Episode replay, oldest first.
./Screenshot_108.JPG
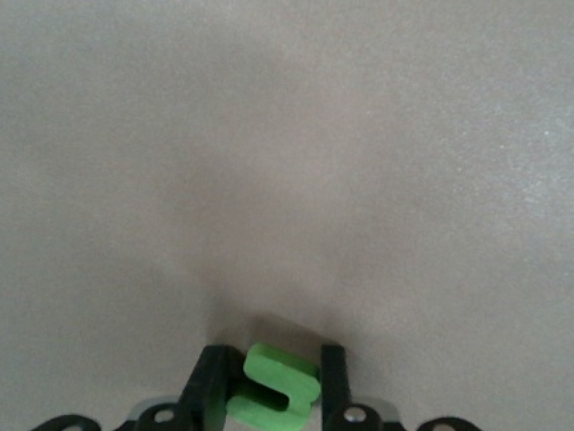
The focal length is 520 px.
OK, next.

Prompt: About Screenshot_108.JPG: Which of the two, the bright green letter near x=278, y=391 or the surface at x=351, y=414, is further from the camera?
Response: bright green letter near x=278, y=391

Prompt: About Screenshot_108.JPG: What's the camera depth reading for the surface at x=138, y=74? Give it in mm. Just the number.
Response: 143

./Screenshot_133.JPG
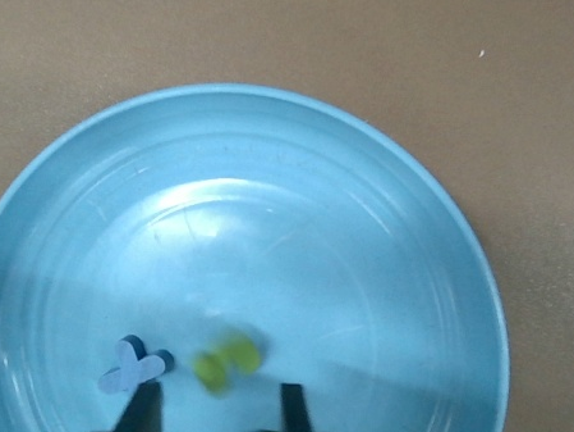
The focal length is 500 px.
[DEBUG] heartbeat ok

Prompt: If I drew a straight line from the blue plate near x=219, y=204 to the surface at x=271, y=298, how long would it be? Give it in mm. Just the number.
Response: 42

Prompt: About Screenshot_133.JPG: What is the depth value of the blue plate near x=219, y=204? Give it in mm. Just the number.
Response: 192

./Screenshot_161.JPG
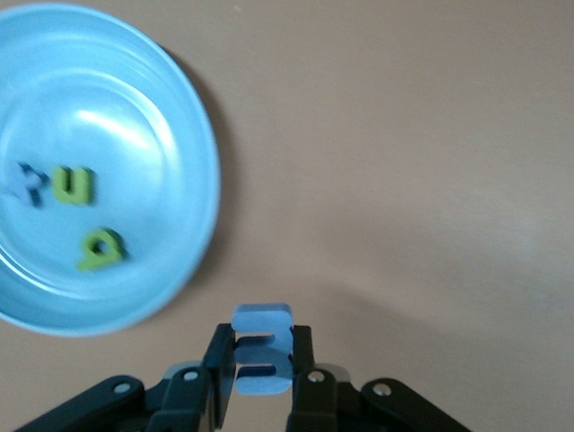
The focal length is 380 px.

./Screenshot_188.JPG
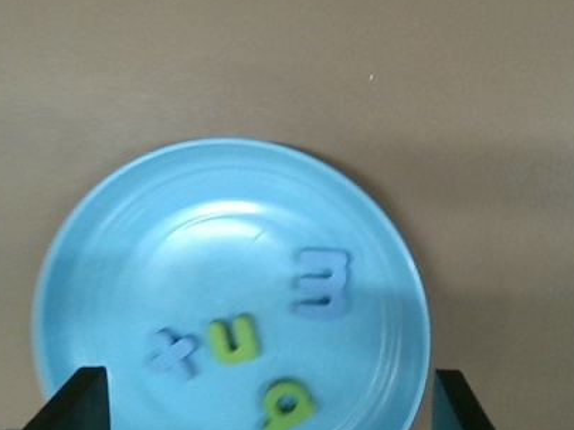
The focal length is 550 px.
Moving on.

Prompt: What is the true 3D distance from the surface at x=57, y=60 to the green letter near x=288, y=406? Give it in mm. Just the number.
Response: 224

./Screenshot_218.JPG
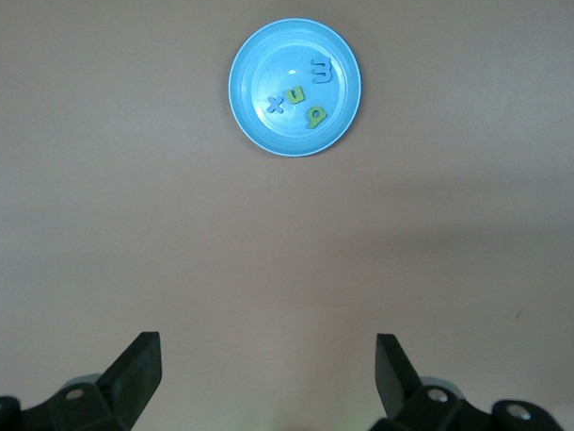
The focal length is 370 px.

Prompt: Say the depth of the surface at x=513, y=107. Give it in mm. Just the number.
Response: 551

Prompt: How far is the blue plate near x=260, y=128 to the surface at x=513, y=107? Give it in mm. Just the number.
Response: 391

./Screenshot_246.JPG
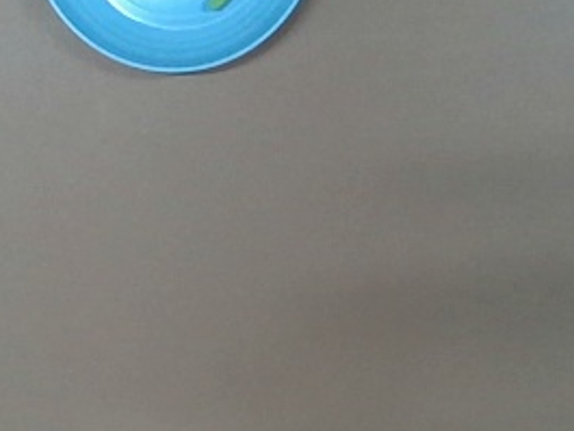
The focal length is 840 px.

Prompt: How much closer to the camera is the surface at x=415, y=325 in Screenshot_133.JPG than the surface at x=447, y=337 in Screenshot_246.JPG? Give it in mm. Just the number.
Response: 457

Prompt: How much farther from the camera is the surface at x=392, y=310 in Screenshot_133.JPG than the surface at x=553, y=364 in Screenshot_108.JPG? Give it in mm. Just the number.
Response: 38

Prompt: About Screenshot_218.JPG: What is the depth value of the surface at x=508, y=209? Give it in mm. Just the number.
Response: 579

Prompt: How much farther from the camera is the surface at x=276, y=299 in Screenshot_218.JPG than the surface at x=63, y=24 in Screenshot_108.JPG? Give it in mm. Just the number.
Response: 494

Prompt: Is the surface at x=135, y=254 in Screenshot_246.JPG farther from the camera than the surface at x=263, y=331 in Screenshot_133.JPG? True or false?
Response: True

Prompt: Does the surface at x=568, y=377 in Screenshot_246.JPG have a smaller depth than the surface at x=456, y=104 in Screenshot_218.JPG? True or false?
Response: False

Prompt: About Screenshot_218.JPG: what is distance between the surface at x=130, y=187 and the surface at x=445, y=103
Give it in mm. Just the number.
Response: 528

